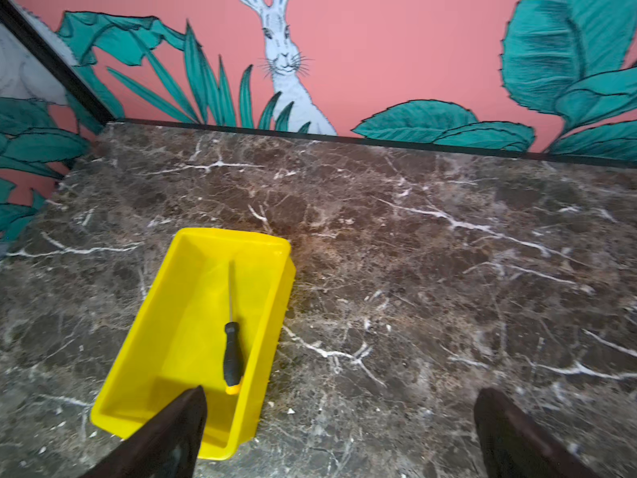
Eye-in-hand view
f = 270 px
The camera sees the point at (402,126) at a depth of 0.507 meters.
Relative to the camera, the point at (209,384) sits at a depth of 0.379 meters.
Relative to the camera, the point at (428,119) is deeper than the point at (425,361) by 0.142 meters.
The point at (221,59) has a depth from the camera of 0.516 meters.
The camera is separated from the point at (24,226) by 0.634 meters.
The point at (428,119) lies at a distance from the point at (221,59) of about 0.388 meters.
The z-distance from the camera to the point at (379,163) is 0.500 meters.
